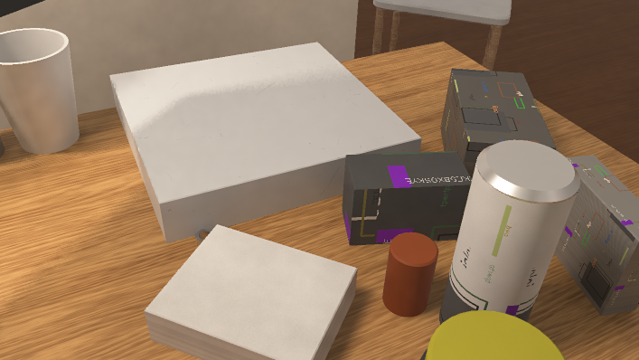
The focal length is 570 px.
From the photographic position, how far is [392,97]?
0.618 metres

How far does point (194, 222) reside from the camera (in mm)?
428

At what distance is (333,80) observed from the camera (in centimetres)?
56.0

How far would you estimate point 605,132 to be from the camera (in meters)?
2.102

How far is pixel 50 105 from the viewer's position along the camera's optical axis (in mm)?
486

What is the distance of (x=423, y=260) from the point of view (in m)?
0.352

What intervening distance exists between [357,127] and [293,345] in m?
0.222

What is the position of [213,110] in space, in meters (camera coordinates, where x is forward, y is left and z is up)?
(0.506, 0.093, 0.061)

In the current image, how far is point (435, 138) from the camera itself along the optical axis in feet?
1.821

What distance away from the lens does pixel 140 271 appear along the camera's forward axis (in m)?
0.405

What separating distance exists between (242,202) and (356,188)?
9.4 centimetres

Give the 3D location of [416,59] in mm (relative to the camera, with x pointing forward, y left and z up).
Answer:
(697, -119, 149)

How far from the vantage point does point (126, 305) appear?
1.251 ft

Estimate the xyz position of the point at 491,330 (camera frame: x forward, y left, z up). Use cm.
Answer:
(25.5, -7.8, -6.8)

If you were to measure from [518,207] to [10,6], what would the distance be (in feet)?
1.147
